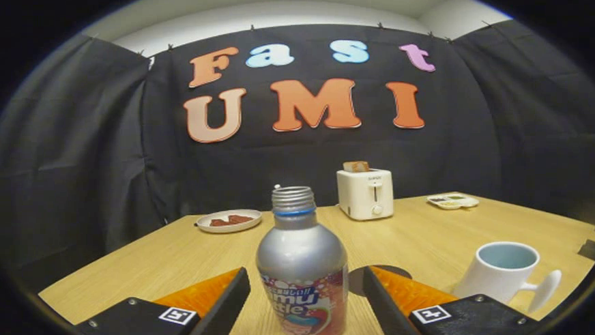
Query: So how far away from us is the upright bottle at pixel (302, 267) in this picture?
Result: ~0.097 metres.
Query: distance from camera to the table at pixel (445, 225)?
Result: ~0.378 metres.
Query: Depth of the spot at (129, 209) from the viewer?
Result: ~0.595 metres.
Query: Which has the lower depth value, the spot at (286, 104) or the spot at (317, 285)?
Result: The spot at (317, 285).
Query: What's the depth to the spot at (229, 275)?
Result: ~0.114 metres.
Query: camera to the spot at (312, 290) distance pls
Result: ~0.094 metres.
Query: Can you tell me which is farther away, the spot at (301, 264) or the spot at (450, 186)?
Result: The spot at (450, 186).
